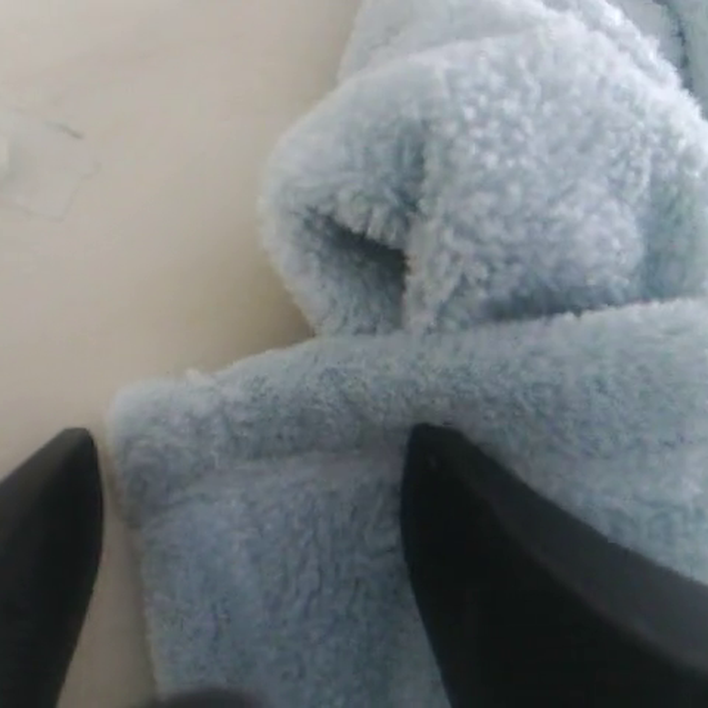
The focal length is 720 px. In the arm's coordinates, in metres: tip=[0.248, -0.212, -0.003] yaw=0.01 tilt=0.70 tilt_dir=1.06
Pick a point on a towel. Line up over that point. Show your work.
Towel: at (490, 221)
Where the gripper would land: (261, 514)
Gap right in the image ≈ 0.013 m
Gap up in the image ≈ 0.037 m
Image right, in the arm's axes = (cos(yaw), sin(yaw)) = (cos(0.01), sin(0.01)) = (1.000, 0.010)
Image up, in the arm's axes = (-sin(yaw), cos(yaw)) = (-0.010, 1.000)
Move = gap right × image right + gap up × image up = 0.013 × (1.000, 0.010) + 0.037 × (-0.010, 1.000) = (0.013, 0.037) m
Goal = tip + move = (0.248, -0.212) + (0.013, 0.037) = (0.261, -0.175) m
Length of the move = √(0.013² + 0.037²) = 0.039 m
Lined up before moving (within 0.02 m)? 0.039 ≥ 0.02, so no
